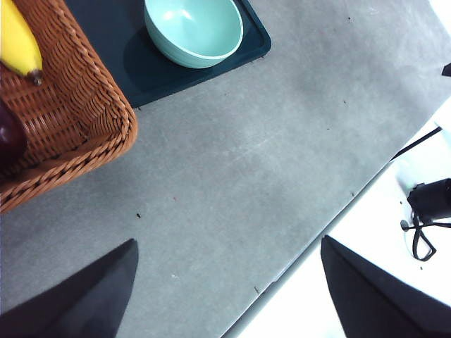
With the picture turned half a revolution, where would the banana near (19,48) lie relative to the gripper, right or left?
right
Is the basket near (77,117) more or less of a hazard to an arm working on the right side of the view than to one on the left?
less
